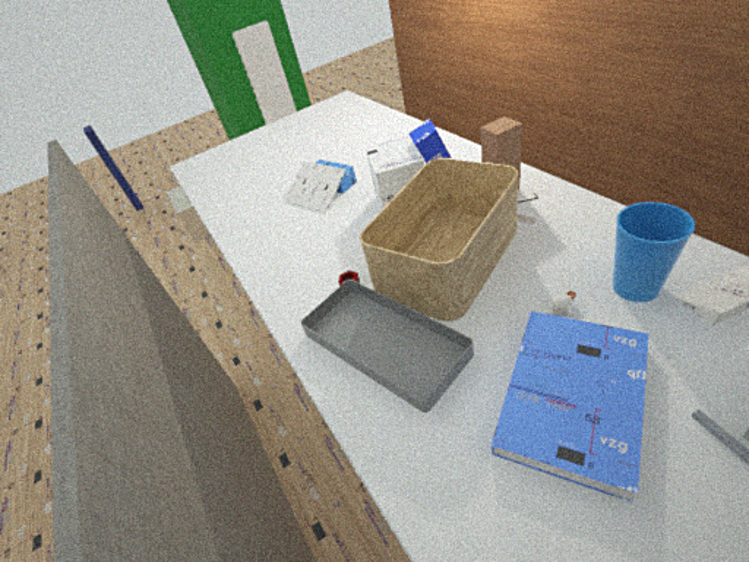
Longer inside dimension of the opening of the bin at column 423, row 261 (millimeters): 245
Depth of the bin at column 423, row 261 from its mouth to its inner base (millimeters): 109
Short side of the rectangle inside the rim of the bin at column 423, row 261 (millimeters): 154
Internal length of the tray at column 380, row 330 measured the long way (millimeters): 232
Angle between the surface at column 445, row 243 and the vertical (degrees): 90
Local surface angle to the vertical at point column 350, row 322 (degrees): 90
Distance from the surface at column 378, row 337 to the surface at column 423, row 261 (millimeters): 139
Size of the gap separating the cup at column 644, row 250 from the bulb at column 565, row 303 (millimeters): 55
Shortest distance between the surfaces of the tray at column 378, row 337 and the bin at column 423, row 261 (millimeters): 8
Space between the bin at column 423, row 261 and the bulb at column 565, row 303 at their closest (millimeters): 103
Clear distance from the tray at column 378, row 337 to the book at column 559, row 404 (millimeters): 56
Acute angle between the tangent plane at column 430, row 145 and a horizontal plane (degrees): 89
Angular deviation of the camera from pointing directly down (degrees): 48
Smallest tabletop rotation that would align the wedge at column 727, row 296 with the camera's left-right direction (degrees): 20
